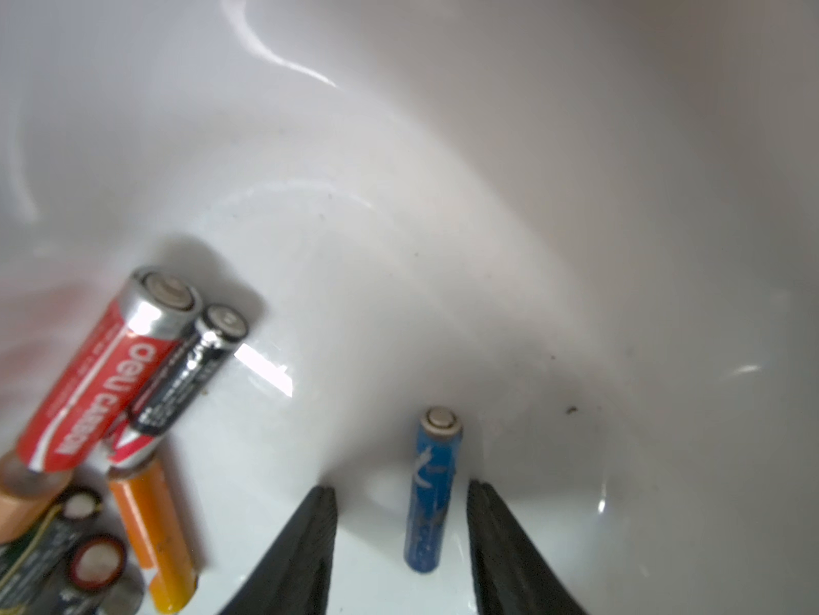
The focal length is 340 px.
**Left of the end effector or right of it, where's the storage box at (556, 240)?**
right

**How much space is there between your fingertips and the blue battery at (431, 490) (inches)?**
0.6

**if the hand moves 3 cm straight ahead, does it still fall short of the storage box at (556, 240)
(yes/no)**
no

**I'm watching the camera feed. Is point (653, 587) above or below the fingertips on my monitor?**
below

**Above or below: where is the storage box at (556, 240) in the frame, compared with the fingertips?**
above

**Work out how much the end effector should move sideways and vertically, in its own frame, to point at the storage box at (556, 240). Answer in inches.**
right: 1.4, up: 2.6

